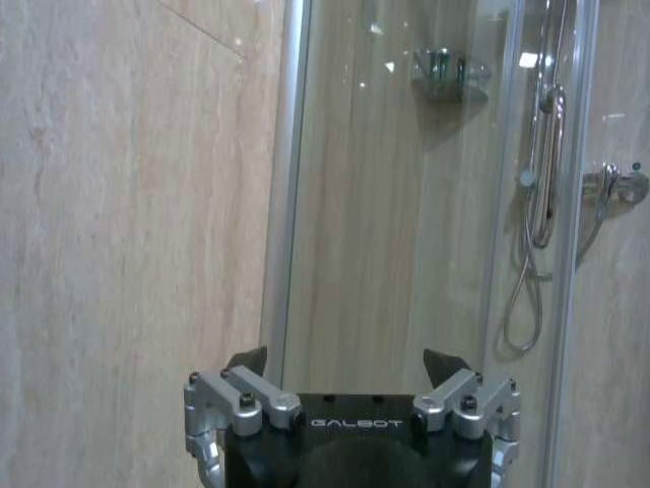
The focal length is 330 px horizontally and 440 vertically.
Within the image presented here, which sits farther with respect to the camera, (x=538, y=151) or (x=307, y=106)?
(x=307, y=106)

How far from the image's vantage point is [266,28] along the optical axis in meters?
0.62

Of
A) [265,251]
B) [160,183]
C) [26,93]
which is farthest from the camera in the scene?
[265,251]

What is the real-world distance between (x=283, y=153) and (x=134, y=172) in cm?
27.3

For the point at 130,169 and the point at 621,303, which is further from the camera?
the point at 621,303

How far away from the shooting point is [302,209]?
65.1cm

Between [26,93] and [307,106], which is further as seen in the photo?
[307,106]

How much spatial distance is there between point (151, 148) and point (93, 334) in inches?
7.83

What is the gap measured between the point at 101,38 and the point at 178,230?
0.20 meters

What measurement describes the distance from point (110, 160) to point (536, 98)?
1.905 ft

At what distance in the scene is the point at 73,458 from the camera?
16.30 inches

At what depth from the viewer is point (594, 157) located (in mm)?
1025

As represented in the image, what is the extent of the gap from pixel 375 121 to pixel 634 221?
0.93 m

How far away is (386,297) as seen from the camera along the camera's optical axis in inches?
21.40

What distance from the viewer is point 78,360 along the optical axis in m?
0.41

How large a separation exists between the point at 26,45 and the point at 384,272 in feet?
1.62

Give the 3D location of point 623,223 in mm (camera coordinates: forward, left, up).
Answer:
(985, -867, 48)

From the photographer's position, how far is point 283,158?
649 millimetres

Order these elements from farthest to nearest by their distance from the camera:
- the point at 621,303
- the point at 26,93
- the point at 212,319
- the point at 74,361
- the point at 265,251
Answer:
1. the point at 621,303
2. the point at 265,251
3. the point at 212,319
4. the point at 74,361
5. the point at 26,93

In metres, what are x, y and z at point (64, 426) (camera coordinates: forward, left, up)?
(0.404, 0.326, -0.167)

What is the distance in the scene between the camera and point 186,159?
507 millimetres

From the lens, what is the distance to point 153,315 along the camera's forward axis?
483 mm

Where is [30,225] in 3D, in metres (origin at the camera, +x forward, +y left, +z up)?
(0.365, 0.332, 0.016)
